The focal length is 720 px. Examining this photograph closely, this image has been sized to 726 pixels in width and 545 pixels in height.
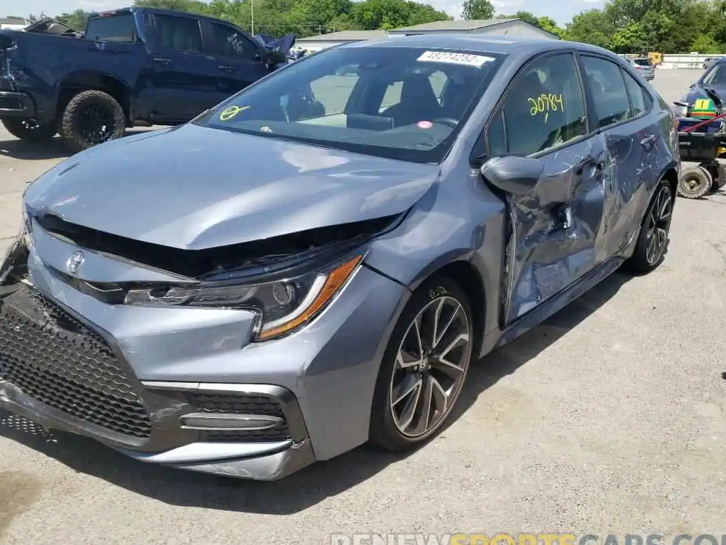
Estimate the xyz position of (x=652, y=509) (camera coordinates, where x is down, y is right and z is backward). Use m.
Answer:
(0.91, 1.11, -2.78)

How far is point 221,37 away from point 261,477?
30.6 feet

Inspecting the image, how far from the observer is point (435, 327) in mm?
2931

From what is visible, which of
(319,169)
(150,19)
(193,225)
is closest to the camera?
(193,225)

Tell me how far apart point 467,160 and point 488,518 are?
146 cm

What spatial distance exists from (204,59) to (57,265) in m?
8.42

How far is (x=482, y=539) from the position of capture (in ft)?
8.41

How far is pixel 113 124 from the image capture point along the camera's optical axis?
943cm

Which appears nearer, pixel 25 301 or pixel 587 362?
pixel 25 301

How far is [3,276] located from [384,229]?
5.04ft

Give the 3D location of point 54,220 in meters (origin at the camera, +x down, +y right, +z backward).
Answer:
(-0.20, -1.17, -2.68)

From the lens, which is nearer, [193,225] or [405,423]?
[193,225]

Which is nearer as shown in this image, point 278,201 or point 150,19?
point 278,201

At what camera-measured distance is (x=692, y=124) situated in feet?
27.4

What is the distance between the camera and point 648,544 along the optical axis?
8.51 feet

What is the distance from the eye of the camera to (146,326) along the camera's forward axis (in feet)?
7.60

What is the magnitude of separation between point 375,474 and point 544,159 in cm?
177

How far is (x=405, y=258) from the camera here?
2645 mm

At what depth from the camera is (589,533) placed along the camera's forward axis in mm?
2635

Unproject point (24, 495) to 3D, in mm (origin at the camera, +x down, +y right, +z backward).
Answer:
(828, -1256, -2630)

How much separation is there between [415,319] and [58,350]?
130 cm

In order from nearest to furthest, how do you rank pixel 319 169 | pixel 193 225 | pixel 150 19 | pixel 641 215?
1. pixel 193 225
2. pixel 319 169
3. pixel 641 215
4. pixel 150 19

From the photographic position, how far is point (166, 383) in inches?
91.4
